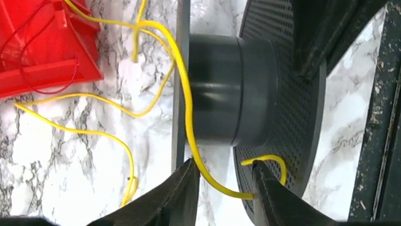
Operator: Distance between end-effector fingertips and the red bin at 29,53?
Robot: The red bin at 29,53 is 292 millimetres away.
